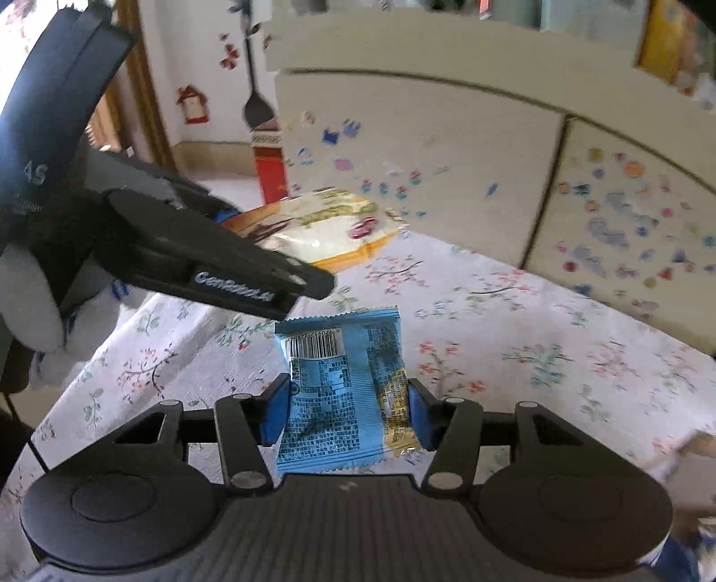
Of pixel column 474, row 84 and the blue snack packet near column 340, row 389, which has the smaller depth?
The blue snack packet near column 340, row 389.
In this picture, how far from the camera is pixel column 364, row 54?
~214 mm.
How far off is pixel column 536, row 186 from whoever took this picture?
~220 mm.
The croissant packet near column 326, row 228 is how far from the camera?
~185 mm.
